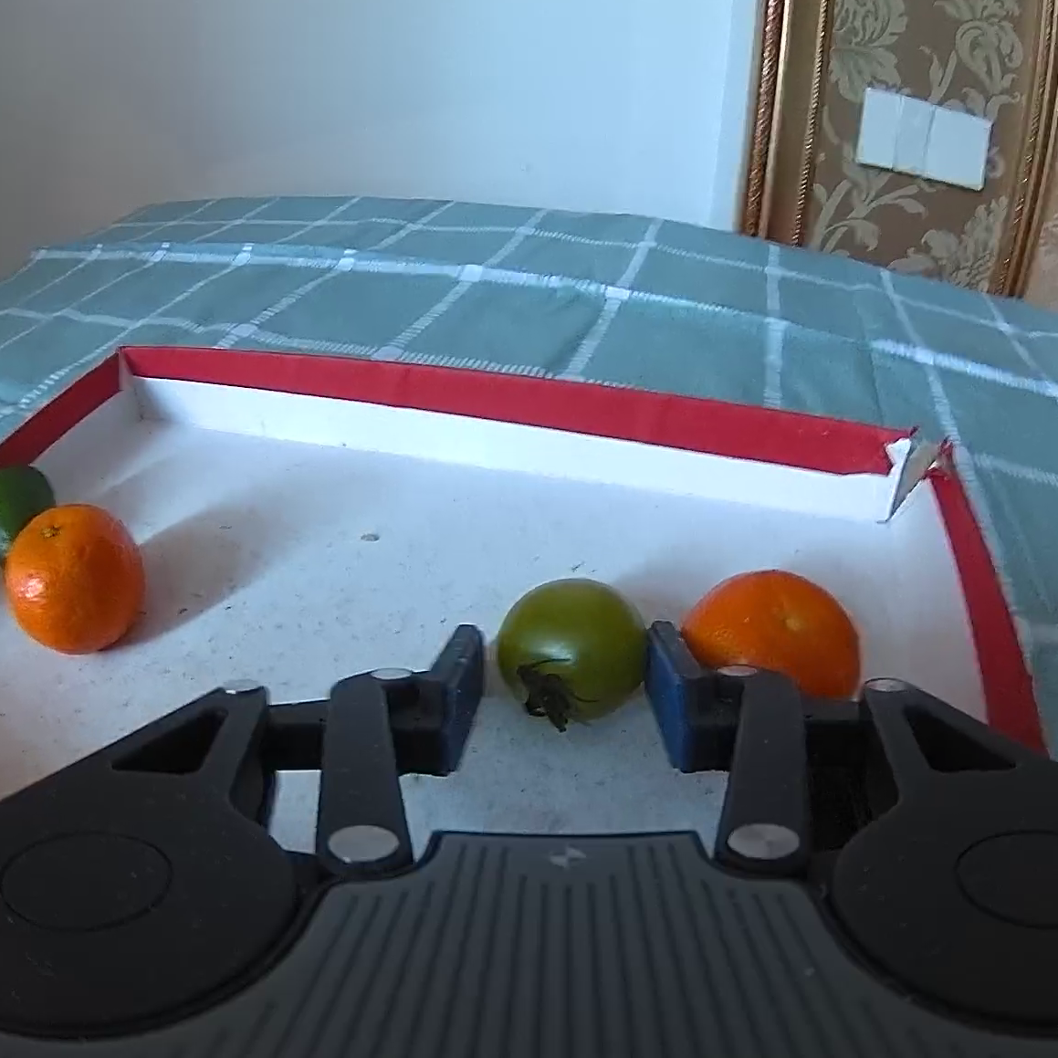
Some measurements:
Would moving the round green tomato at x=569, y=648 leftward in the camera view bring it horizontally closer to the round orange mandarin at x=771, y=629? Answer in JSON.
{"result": "no"}
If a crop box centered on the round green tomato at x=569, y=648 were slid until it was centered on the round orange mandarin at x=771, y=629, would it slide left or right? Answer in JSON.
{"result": "right"}
